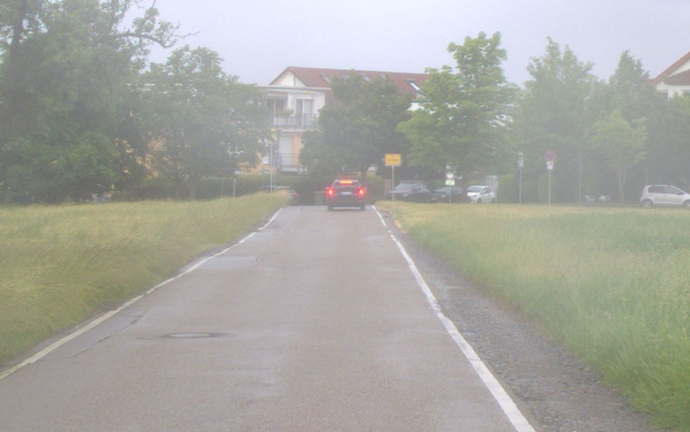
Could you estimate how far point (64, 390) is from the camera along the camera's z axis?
54.0ft

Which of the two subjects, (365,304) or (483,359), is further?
(365,304)

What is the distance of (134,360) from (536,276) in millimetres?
10005

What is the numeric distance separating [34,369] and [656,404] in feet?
20.8

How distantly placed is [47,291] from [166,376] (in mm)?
6460

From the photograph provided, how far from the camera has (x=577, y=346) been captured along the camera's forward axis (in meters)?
20.8

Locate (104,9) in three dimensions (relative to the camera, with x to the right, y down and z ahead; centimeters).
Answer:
(-462, -394, 4019)

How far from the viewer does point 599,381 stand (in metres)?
17.4

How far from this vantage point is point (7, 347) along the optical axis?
2139 centimetres

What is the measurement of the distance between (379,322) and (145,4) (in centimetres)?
1706

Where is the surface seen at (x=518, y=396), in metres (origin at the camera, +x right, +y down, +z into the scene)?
(1.32, 1.36, 15.93)

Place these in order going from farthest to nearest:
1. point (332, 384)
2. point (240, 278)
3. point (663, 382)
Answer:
point (240, 278) > point (332, 384) > point (663, 382)

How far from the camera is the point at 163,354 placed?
1996cm

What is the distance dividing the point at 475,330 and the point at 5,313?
6.19m

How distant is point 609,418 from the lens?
48.5 feet

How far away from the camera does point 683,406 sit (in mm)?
14410

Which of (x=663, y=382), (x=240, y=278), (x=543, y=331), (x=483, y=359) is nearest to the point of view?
(x=663, y=382)

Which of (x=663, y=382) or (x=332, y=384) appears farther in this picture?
(x=332, y=384)

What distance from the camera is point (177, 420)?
14159mm

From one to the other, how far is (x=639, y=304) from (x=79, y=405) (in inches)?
307

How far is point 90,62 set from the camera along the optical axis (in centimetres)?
3817

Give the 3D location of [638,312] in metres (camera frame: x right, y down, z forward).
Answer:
(2.55, 0.83, 18.17)

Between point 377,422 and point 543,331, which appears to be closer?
point 377,422
